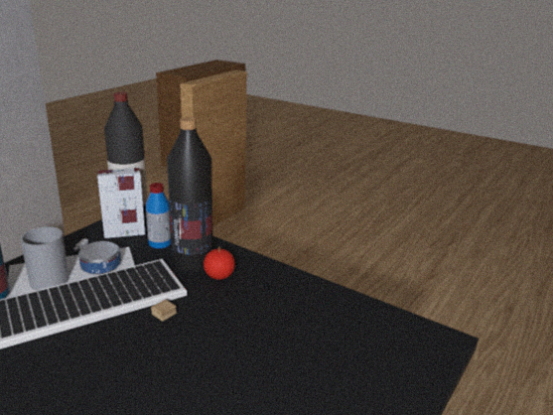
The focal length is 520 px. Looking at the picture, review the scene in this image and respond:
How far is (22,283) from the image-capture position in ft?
3.23

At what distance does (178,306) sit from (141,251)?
0.22 metres

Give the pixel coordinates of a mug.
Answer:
(45,257)

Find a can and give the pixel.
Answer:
(99, 257)

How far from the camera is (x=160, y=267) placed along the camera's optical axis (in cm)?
103.4

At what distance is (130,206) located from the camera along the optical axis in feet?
3.77

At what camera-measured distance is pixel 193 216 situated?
3.296 ft

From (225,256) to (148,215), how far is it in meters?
0.22

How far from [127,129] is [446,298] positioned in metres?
1.96

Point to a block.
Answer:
(163, 310)

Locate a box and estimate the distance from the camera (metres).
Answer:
(121,202), 1.140 metres

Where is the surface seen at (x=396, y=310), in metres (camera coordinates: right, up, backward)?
(0.219, -0.189, -0.978)

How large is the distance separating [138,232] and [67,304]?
306mm

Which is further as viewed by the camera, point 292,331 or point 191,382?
point 292,331

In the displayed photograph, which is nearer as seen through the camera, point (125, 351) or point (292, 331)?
point (125, 351)

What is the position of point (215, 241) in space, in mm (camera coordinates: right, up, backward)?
(-139, -79, -1176)

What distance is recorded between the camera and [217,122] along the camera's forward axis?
9.612 ft

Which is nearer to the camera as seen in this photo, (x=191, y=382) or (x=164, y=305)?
(x=191, y=382)

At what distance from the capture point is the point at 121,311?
2.997 feet

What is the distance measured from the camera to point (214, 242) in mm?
1171

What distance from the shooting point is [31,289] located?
0.97m
